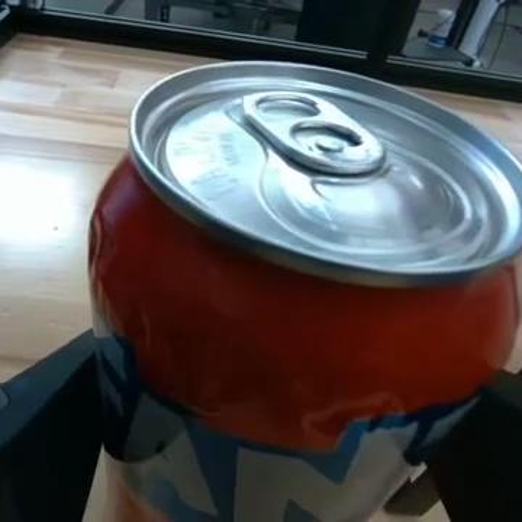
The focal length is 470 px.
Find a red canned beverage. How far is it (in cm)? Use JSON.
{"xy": [316, 216], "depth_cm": 6.0}
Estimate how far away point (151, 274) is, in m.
0.06
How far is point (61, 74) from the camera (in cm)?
36.4
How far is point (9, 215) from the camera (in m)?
0.23
